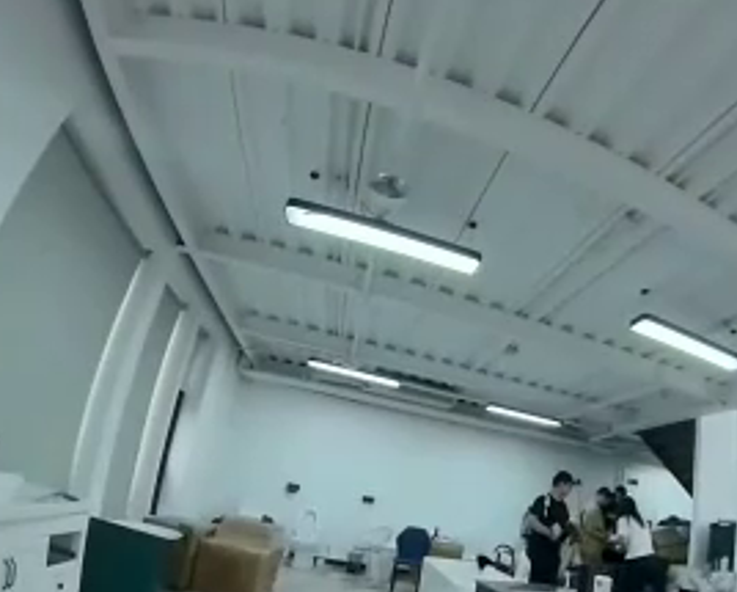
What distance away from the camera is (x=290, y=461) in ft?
14.26

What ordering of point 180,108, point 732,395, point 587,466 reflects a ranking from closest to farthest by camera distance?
1. point 180,108
2. point 732,395
3. point 587,466

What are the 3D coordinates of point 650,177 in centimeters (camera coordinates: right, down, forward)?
(136.0, -68.2, 182.3)

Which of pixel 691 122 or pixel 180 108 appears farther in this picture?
pixel 180 108

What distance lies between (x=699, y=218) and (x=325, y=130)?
80.83 inches

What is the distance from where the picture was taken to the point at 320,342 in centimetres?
465.3

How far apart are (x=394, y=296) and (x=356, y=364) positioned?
1.37 metres

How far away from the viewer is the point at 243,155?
2.71 m

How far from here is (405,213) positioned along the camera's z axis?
2.81 metres

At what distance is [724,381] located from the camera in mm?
3356

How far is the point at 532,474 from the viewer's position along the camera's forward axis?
416.2 cm

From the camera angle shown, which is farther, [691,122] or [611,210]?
[611,210]

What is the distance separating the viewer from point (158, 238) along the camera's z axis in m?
3.26

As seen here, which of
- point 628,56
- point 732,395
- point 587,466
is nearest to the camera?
point 628,56

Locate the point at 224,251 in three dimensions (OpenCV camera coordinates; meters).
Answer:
(-1.179, -0.381, 3.555)

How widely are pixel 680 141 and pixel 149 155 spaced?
2852 millimetres

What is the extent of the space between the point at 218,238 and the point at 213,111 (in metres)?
1.34

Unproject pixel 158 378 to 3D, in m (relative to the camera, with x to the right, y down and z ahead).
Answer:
(-2.028, 0.692, 3.913)

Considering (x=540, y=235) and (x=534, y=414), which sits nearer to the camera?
(x=540, y=235)

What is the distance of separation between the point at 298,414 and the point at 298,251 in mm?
1921

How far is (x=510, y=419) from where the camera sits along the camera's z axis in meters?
4.52

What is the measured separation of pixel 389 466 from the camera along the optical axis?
427.2 cm

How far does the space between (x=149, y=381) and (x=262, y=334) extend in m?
1.28
